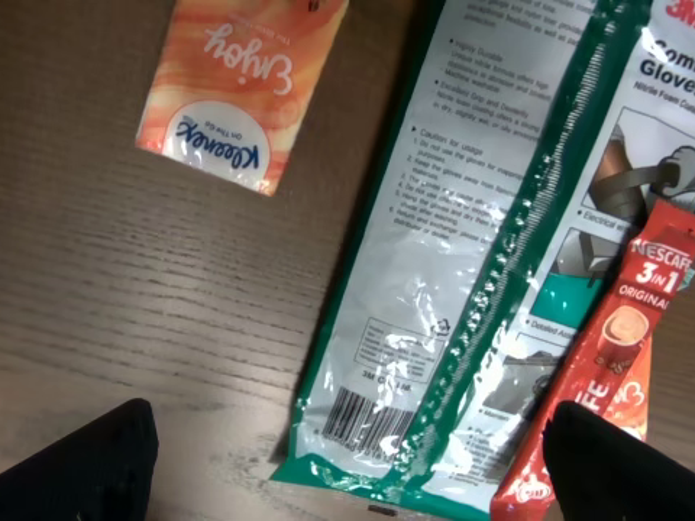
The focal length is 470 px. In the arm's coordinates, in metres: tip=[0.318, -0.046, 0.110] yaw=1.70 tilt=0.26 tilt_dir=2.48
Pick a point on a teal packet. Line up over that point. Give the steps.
Teal packet: pixel (448, 332)
Going straight down, the gripper lands at: (294, 263)
Offset right in the image ≈ 0.062 m
Offset up in the image ≈ -0.025 m
Image right, in the arm's axes = (cos(yaw), sin(yaw)) = (cos(1.70), sin(1.70)) = (-0.129, 0.992)
Image up, in the arm's axes = (-sin(yaw), cos(yaw)) = (-0.992, -0.129)
Move = offset right * image right + offset up * image up = 0.062 * (-0.129, 0.992) + (-0.025) * (-0.992, -0.129) = (0.017, 0.065) m
Target = tip + move = (0.318, -0.046) + (0.017, 0.065) = (0.335, 0.019) m
Distance to move = sqrt(0.017^2 + 0.065^2) = 0.067 m
Already lined up (within 0.02 m)? 0.067 >= 0.02, so no
